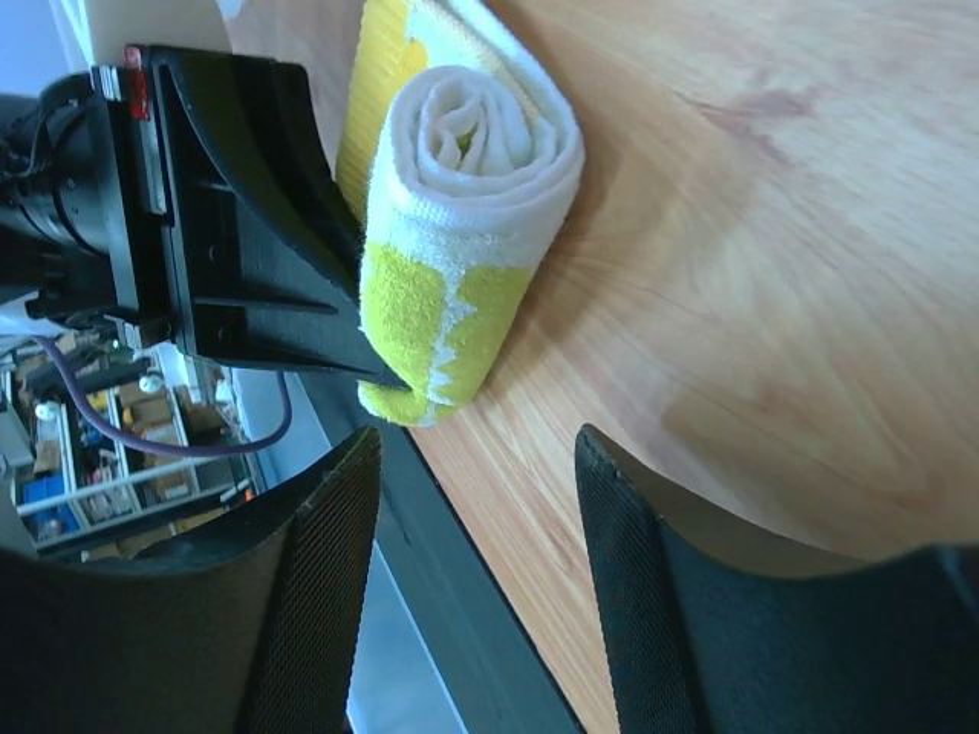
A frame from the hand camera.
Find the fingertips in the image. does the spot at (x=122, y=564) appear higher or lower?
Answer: Lower.
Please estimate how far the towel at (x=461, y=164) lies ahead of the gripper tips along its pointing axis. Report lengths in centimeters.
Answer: 4.3 centimeters.
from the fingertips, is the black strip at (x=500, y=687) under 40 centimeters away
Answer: Yes.
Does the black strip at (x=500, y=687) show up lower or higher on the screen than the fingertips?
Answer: Lower.
